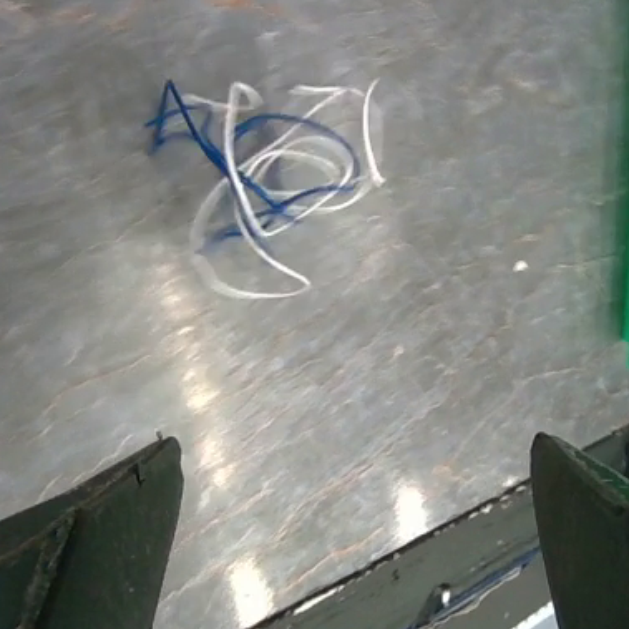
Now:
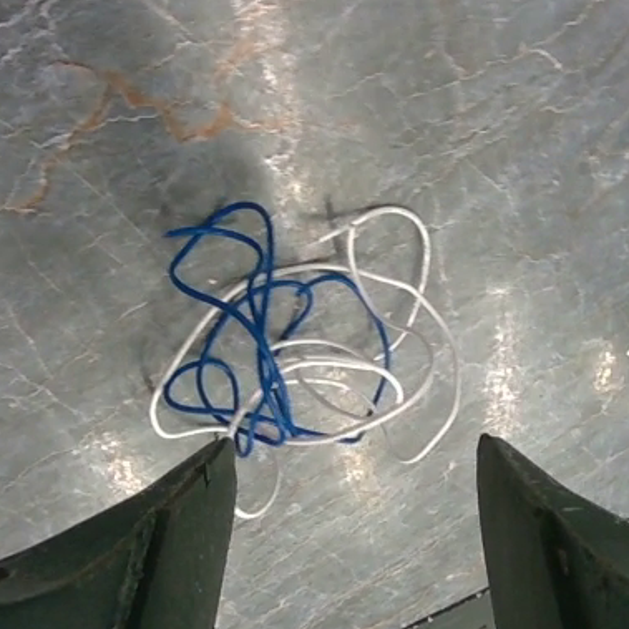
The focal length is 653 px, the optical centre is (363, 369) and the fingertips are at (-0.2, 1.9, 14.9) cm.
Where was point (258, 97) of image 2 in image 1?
out of view
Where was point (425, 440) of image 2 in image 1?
[376, 315]
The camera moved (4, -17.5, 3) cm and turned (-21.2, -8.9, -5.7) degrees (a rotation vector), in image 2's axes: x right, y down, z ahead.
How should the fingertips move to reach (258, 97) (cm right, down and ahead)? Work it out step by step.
Match in image 1: out of view, so can't triangulate
Depth by eye ≈ 16.3 cm
Right of the camera = (x - centre x) * depth / focal length = (258 - 363) * 16.3 / 653 = -2.6 cm
Down from the camera = (y - centre y) * depth / focal length = (97 - 369) * 16.3 / 653 = -6.8 cm
From the fingertips = (right, down, depth) - fingertips = (-2.6, -6.8, 16.3) - (-0.2, 1.9, 14.9) = (-2.4, -8.7, 1.4) cm
Between the fingers? no
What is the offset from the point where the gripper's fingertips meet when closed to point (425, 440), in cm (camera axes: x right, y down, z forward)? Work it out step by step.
Match in image 1: (376, 315)
Lens distortion: small
With the camera's turn undone = (376, 315) rotated by (21.2, 8.9, 5.7) degrees = (506, 55)
Disparity in y = 55 - 440 = -385 px
Pixels from centre = 55 - 369 = -314 px
Depth = (focal length * move down - pixels from centre * move ahead) / disparity = (653 * (-17.5) - (-314) * 3) / (-385) = (-11427.5 - (-942)) / (-385) = -10485.5 / (-385) = 27.2 cm
Right of the camera = (x - centre x) * depth / focal length = (425 - 363) * 27.2 / 653 = 2.6 cm
Down from the camera = (y - centre y) * depth / focal length = (440 - 369) * 27.2 / 653 = 3.0 cm
From the fingertips = (right, down, depth) - fingertips = (2.6, 3.0, 27.2) - (-0.2, 1.9, 14.9) = (2.8, 1.1, 12.3) cm
Between the fingers? no
